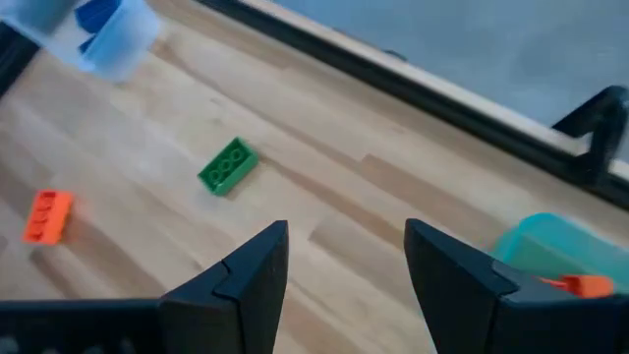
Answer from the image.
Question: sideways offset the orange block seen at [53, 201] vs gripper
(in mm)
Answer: Roughly 340 mm to the left.

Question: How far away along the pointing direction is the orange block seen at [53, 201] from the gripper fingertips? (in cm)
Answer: About 25.6 cm along the axis.

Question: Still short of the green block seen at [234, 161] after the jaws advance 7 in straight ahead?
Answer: yes

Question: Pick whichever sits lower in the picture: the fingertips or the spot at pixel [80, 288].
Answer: In the picture, the spot at pixel [80, 288] appears lower than the fingertips.

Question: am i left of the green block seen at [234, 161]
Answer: no

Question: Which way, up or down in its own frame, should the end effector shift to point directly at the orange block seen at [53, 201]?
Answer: Move down.

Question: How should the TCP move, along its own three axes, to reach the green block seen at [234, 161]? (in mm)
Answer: The gripper should go 109 mm to the left, 55 mm down and 250 mm forward.

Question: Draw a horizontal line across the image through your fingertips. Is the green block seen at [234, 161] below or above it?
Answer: In the image, the green block seen at [234, 161] is above the fingertips.

